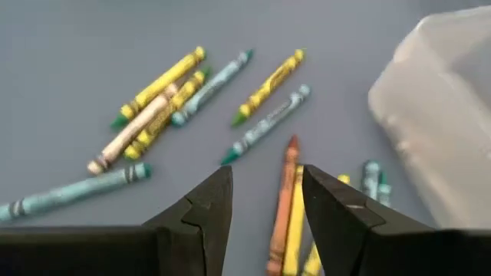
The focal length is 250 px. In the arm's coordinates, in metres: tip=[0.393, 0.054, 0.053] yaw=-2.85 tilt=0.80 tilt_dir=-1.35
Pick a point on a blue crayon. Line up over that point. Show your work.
Blue crayon: at (181, 116)
Spot straight below the gripper: (255, 203)
Offset right in the image: about -0.052 m
Offset up in the image: about 0.057 m
Image right, in the arm's axes = (cos(yaw), sin(yaw)) = (cos(-2.85), sin(-2.85)) = (-0.958, -0.287)
Image up, in the arm's axes = (-sin(yaw), cos(yaw)) = (0.287, -0.958)
Move = offset right * image right + offset up * image up = -0.052 * (-0.958, -0.287) + 0.057 * (0.287, -0.958) = (0.066, -0.040) m
Goal = tip + move = (0.393, 0.054) + (0.066, -0.040) = (0.459, 0.014) m
Length of the move = sqrt(0.066^2 + (-0.040)^2) = 0.077 m
Lined up to begin with (within 0.02 m)? 0.077 >= 0.02, so no
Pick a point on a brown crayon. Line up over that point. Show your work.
Brown crayon: at (280, 232)
Spot straight below the gripper: (255, 203)
Offset right in the image: about 0.014 m
Offset up in the image: about -0.018 m
Image right, in the arm's axes = (cos(yaw), sin(yaw)) = (cos(-2.85), sin(-2.85)) = (-0.958, -0.287)
Image up, in the arm's axes = (-sin(yaw), cos(yaw)) = (0.287, -0.958)
Move = offset right * image right + offset up * image up = 0.014 * (-0.958, -0.287) + (-0.018) * (0.287, -0.958) = (-0.019, 0.013) m
Goal = tip + move = (0.393, 0.054) + (-0.019, 0.013) = (0.374, 0.067) m
Length of the move = sqrt((-0.019)^2 + 0.013^2) = 0.023 m
Lined up to begin with (within 0.02 m)? 0.023 >= 0.02, so no
